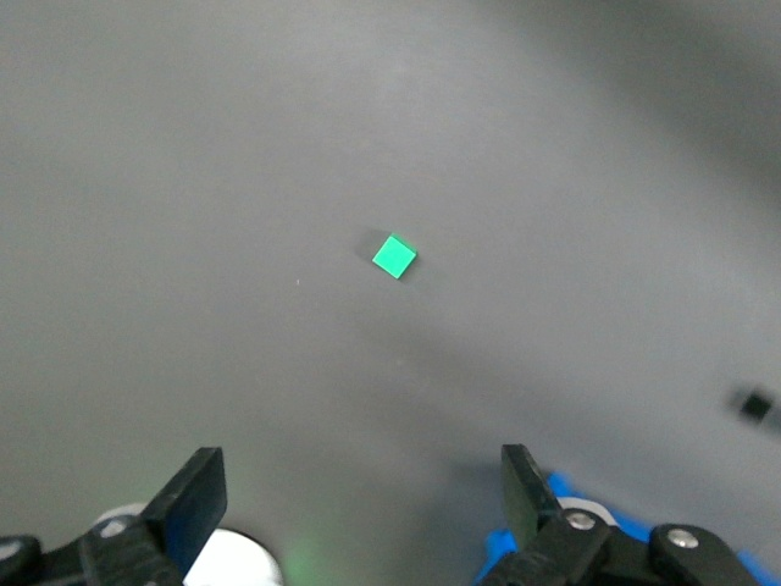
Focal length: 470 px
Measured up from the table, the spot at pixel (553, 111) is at 0 mm.
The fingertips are 408 mm off the table.
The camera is 550 mm above the table.
